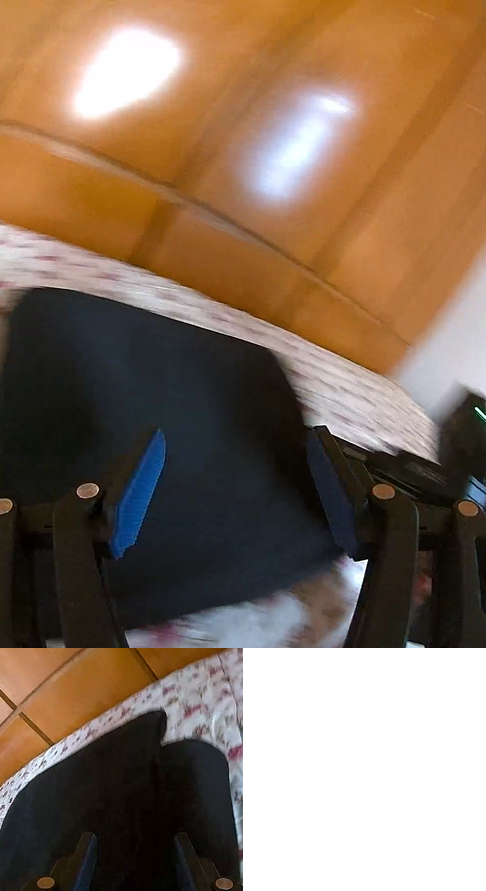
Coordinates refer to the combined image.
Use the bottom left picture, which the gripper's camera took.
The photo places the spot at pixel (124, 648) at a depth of 457 millimetres.
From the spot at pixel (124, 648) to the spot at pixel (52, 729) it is 324 millimetres.
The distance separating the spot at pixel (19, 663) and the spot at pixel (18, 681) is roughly 56 millimetres.
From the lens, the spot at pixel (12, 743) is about 736 millimetres away.
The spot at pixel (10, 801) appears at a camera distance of 592 millimetres.
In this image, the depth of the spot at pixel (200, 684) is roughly 336 millimetres.
